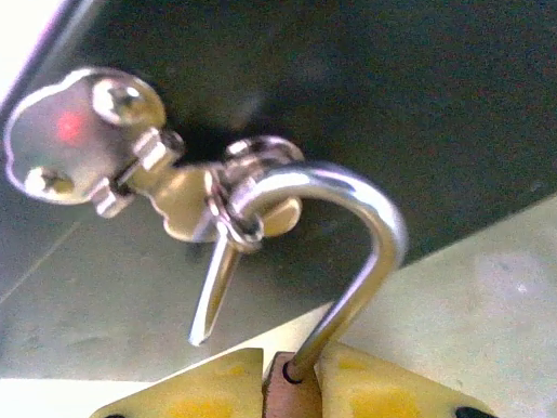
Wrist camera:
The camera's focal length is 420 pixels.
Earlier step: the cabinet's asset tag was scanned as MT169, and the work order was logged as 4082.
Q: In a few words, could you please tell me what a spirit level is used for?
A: Checking surfaces are level or plumb
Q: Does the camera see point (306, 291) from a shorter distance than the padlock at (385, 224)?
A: No.
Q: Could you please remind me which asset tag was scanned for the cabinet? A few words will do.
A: Asset tag MT169
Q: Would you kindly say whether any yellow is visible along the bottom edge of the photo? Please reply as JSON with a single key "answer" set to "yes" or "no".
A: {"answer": "yes"}
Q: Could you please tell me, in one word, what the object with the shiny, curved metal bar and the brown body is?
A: Padlock
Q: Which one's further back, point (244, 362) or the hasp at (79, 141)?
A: point (244, 362)
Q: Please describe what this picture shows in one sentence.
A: A yellow-fingered gripper holds a padlock with an open, curved shackle hooked through the ring of a silver metal hasp on a dark surface.
